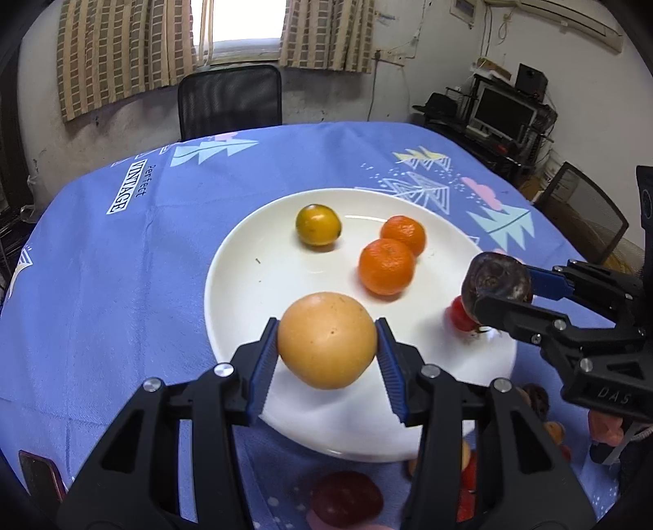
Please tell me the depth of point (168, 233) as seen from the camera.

approx. 0.237 meters

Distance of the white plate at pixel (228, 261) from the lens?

approx. 0.187 meters

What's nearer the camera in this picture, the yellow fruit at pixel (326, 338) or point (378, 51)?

the yellow fruit at pixel (326, 338)

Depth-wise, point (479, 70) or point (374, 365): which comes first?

point (374, 365)

